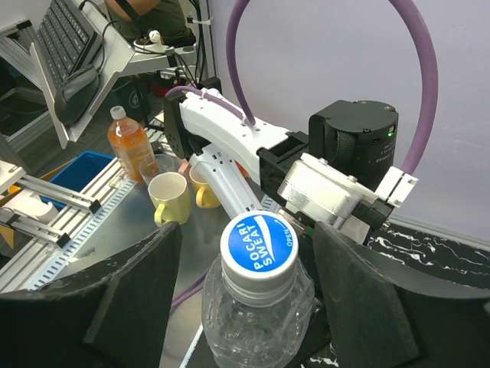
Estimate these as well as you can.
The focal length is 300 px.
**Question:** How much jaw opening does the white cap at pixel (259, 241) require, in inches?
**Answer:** 1.1in

